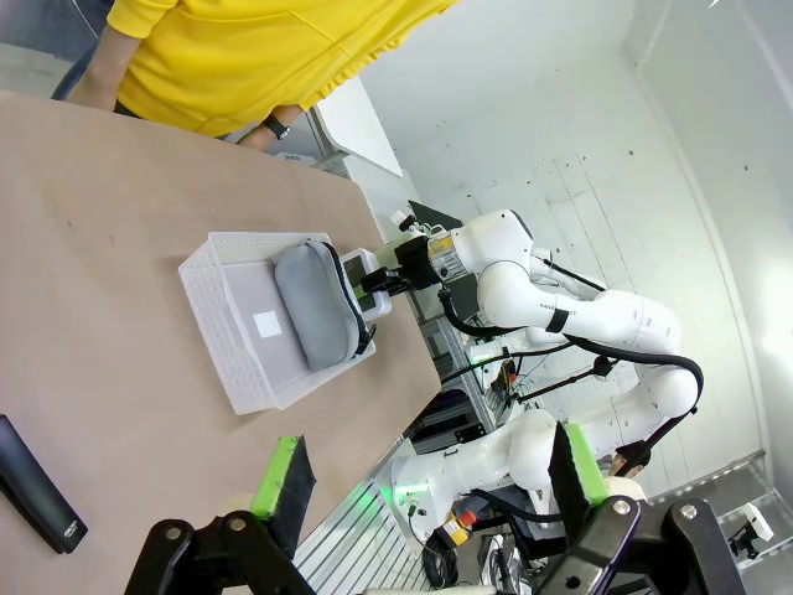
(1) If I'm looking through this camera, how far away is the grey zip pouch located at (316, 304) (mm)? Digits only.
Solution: 653
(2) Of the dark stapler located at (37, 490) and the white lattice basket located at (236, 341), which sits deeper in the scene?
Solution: white lattice basket
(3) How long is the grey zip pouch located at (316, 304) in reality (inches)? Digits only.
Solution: 7.4
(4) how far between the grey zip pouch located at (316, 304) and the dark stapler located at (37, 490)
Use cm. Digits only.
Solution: 46.8
